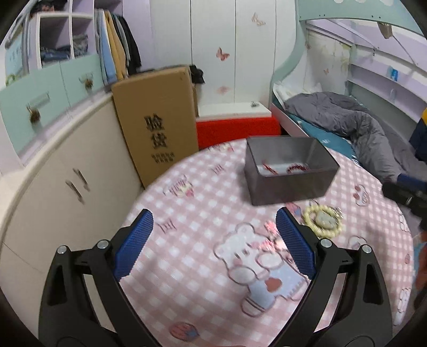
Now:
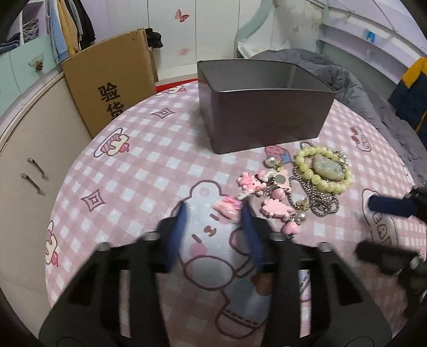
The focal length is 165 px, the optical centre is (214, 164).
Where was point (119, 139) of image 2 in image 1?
[184, 185]
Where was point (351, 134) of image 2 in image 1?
[354, 192]
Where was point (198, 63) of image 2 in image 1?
[247, 140]
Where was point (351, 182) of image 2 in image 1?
[340, 231]
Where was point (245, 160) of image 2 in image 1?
[271, 212]
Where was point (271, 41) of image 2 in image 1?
[304, 83]
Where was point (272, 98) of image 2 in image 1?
[292, 178]
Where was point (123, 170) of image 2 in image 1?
[190, 209]
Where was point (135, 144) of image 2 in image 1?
[198, 191]
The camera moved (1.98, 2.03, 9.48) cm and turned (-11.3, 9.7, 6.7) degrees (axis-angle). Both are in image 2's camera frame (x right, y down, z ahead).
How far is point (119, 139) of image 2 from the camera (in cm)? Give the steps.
Same point in image 1: (184, 185)
Lens distortion: too large to triangulate
Depth ≈ 18.0 cm
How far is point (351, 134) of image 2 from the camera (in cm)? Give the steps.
Same point in image 1: (354, 192)
Lens distortion: too large to triangulate
Depth ≈ 19.1 cm
